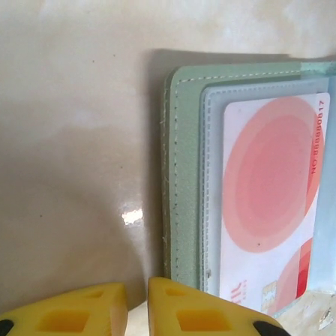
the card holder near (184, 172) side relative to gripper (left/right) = right
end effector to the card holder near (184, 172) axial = 0.007 meters
